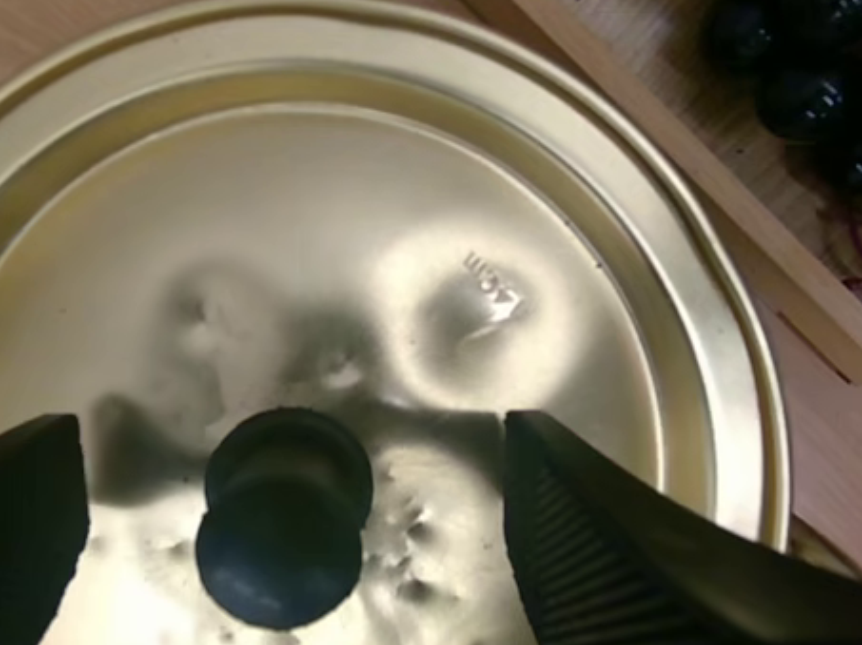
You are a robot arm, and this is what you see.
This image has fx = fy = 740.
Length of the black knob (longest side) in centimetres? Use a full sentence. The estimated length of the black knob is 3.4 centimeters.
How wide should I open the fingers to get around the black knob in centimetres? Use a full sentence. The true width of the black knob is 2.2 centimeters.
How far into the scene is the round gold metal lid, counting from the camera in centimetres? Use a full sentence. The round gold metal lid has a depth from the camera of 12.9 centimeters.
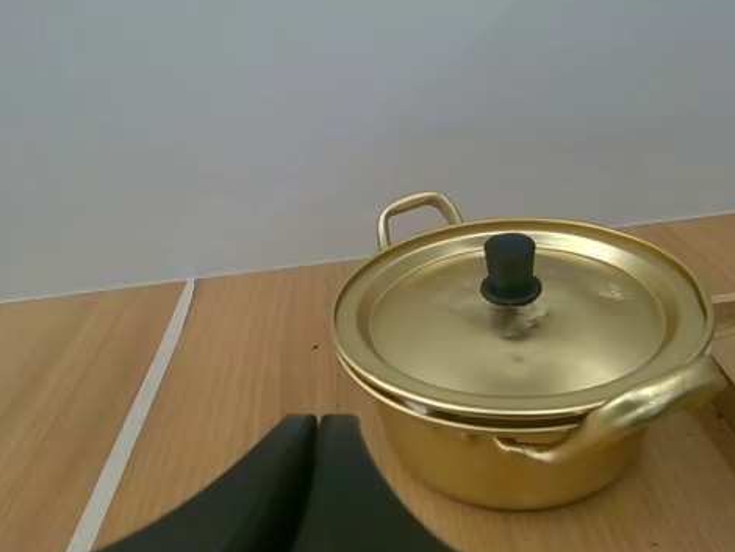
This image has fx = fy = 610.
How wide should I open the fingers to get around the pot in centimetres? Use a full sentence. The true width of the pot is 15.6 centimeters.
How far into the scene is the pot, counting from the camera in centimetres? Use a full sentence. The pot has a depth from the camera of 23.3 centimeters.
